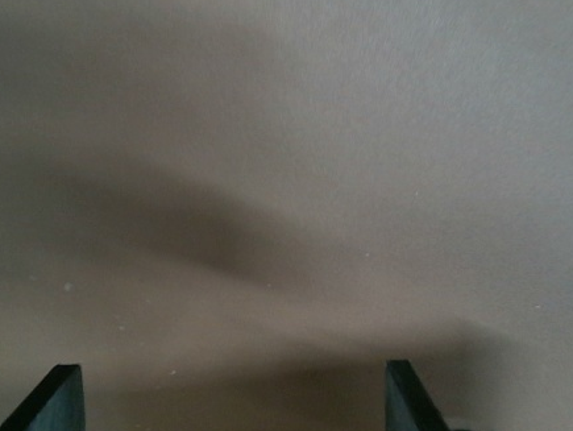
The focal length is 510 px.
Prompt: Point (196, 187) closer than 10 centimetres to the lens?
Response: no

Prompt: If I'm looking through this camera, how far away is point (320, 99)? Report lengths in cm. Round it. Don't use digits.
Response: twenty centimetres

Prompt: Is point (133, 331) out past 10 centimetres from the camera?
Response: yes

